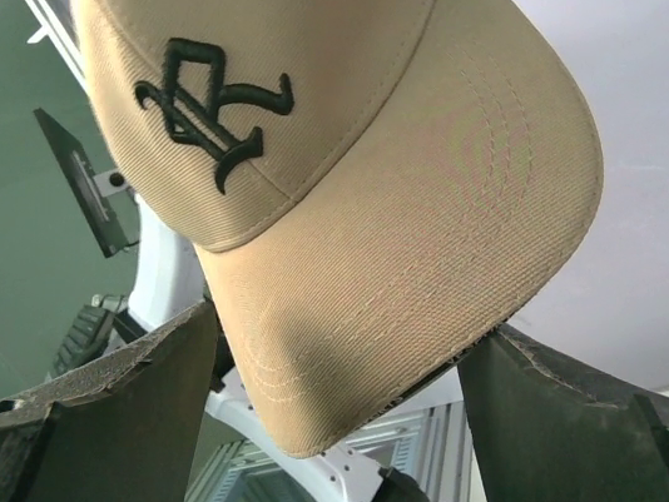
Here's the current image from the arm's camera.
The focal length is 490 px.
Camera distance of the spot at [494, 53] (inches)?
I'd estimate 5.5 in.
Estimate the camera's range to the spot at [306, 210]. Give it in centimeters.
Close to 15.2 cm.
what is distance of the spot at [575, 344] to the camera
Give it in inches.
It's about 27.4 in away.
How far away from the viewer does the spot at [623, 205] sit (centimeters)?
It's roughly 60.6 cm from the lens.
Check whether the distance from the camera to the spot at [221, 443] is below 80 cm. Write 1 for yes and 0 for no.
0
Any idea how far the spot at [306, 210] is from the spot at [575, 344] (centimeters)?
roughly 66.7 cm
